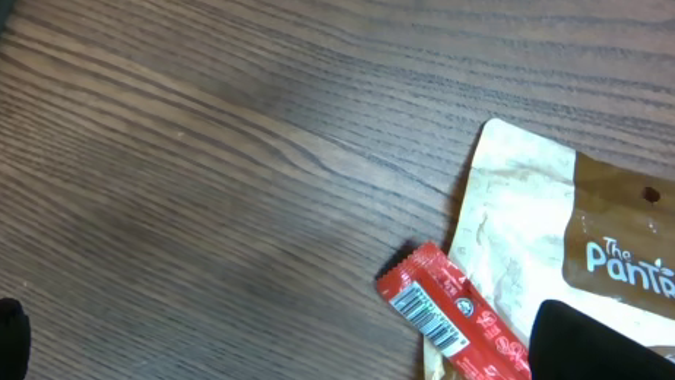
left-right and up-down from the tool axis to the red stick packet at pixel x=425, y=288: Right: 3 inches, down: 3 inches
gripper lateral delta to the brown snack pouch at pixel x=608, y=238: Right: 6 inches
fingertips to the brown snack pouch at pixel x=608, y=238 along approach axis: 4 inches
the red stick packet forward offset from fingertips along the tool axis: 4 inches
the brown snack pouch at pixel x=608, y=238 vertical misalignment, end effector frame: Down: 2 inches
